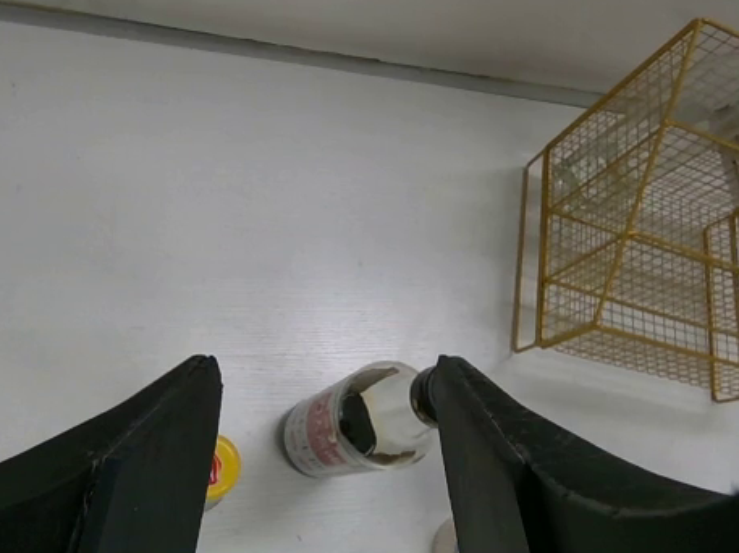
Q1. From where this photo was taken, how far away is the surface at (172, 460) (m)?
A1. 0.108 m

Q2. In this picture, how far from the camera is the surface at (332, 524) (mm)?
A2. 500 mm

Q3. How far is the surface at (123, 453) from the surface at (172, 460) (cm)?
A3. 2.3 cm

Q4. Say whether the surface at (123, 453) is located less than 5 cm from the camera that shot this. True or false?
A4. False

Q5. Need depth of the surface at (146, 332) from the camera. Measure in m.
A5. 0.498 m

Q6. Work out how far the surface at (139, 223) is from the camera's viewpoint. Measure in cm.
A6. 52.4 cm

